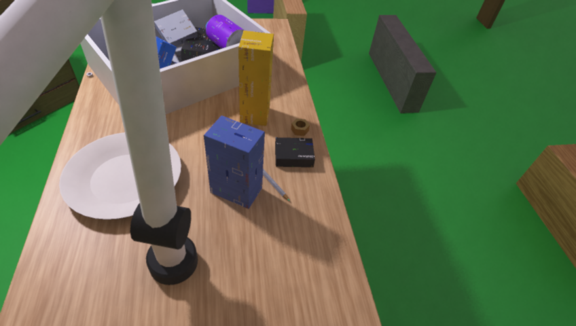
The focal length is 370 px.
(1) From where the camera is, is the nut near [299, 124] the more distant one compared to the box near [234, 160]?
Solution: yes
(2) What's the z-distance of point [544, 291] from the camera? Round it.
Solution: The camera is 1.49 m from point [544, 291].
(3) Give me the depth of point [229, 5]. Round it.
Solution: Close to 1.07 m.
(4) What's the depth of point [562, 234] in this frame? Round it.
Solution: Maybe 1.62 m.
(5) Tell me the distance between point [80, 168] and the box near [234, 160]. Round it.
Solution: Roughly 0.35 m in a straight line.
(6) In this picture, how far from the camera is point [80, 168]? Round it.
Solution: Roughly 0.77 m.
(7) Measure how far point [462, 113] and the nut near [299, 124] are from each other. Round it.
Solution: They're about 1.67 m apart.
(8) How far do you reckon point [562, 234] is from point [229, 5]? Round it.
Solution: It's about 1.65 m.
